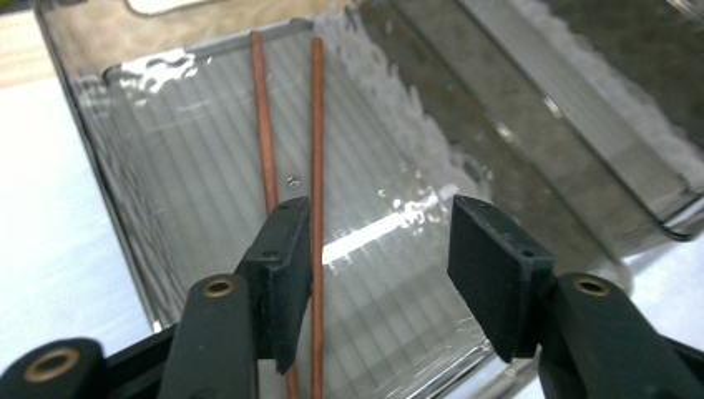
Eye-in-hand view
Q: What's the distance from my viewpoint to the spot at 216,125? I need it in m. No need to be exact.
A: Approx. 0.22 meters.
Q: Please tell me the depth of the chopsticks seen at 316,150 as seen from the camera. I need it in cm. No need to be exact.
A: Approx. 22 centimeters.
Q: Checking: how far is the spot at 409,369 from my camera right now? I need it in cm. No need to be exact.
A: Approx. 18 centimeters.
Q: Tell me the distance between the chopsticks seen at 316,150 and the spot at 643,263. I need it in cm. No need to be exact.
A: Approx. 22 centimeters.
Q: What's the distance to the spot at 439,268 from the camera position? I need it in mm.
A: Approx. 205 millimeters.
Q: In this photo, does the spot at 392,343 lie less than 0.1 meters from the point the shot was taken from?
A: No.
